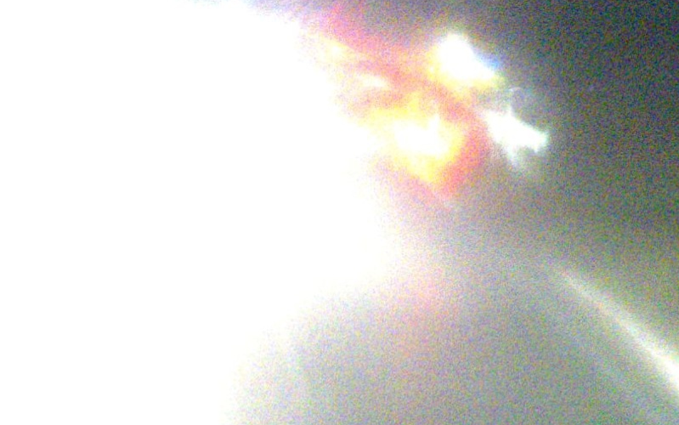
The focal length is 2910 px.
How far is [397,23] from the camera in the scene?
27.2 metres

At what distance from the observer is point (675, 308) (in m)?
16.6

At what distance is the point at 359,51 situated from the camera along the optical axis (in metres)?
27.2

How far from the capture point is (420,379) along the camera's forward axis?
582 inches

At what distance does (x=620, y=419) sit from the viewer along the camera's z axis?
1302cm

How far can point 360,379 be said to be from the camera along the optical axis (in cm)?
1418

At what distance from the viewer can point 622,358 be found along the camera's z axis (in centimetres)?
1520

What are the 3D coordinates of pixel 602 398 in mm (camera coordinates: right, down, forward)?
(1241, 872, 13793)

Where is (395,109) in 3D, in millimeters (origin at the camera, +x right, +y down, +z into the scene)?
(527, -957, 27172)

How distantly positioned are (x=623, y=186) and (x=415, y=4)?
3.72 metres

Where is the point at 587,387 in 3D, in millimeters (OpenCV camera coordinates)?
(1192, 834, 14017)

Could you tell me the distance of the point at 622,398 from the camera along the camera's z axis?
1386 centimetres

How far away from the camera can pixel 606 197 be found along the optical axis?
93.8ft
